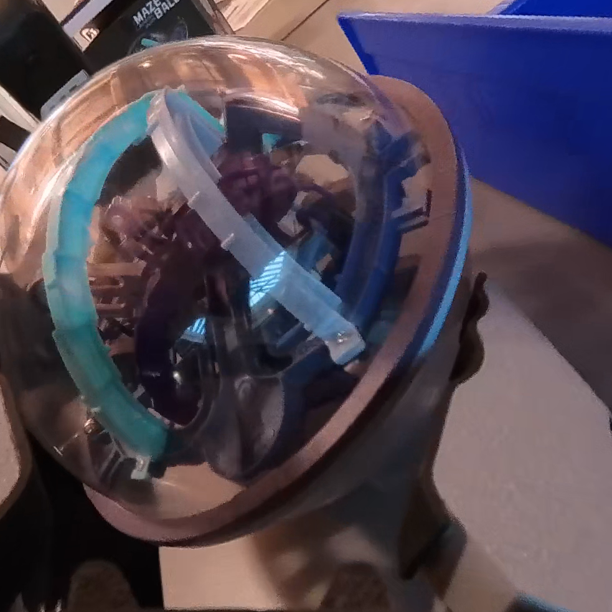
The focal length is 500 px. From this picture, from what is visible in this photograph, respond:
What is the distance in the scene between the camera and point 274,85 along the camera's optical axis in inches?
5.20

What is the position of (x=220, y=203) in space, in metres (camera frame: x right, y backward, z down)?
(-0.020, -0.109, -0.023)

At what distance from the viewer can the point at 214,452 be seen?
0.109 metres

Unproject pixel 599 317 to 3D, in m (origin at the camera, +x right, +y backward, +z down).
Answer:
(0.097, -0.191, 0.004)

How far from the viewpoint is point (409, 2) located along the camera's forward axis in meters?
0.526

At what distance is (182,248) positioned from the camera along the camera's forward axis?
0.377 ft

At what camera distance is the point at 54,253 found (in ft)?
0.377

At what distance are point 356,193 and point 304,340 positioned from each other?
37 mm

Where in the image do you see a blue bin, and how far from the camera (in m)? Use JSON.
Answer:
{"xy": [599, 122], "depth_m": 0.147}

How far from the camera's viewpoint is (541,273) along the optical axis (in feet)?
0.709

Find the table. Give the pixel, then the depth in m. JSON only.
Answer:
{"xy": [599, 290], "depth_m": 0.198}

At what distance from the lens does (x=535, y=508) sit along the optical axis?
0.074m

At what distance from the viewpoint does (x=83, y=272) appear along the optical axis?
115mm
